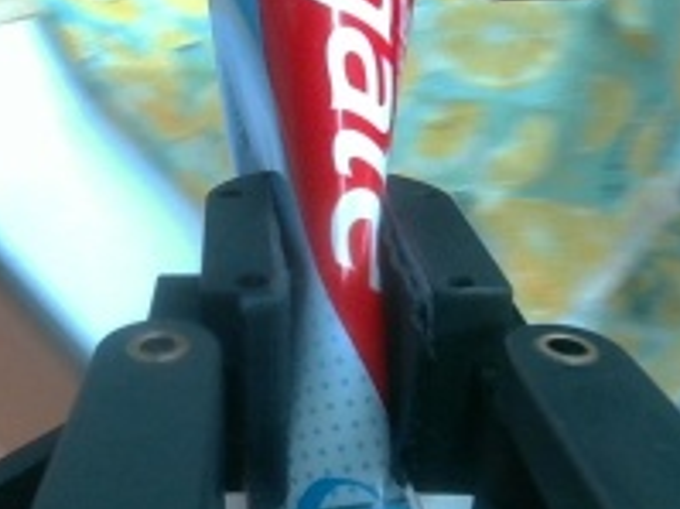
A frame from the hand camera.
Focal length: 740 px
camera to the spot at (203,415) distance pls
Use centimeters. roughly 6.7 centimeters
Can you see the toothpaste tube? yes
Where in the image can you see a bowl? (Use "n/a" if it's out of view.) n/a
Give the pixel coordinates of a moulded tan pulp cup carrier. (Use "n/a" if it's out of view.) n/a
